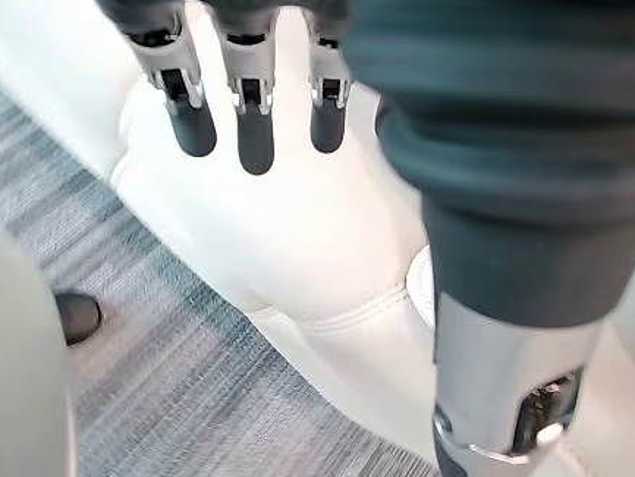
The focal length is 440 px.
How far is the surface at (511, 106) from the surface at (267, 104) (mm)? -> 120 mm
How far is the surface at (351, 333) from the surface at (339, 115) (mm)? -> 173 mm
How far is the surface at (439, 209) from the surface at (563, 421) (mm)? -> 46 mm
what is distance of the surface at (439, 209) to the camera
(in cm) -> 6.2 cm
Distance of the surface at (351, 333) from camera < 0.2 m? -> nope
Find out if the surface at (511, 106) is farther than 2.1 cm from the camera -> yep
